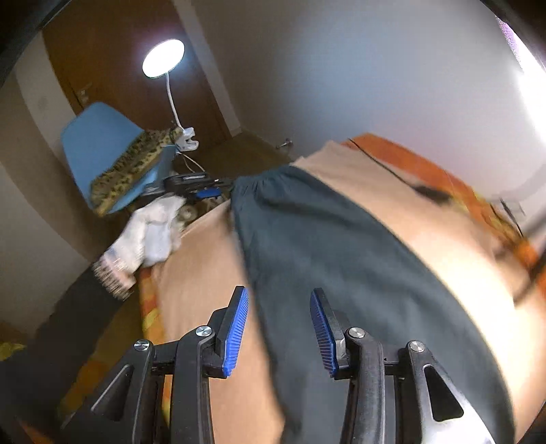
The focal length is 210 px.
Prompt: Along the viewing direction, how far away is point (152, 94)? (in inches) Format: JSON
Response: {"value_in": 37.7}

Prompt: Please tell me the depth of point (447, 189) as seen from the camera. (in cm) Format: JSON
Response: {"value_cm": 28.6}

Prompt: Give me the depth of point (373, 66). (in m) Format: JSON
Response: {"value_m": 0.314}

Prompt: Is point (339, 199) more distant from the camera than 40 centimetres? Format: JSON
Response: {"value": false}

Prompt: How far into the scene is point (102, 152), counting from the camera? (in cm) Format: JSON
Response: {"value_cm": 61.4}

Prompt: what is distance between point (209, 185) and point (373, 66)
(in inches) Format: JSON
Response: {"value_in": 17.5}

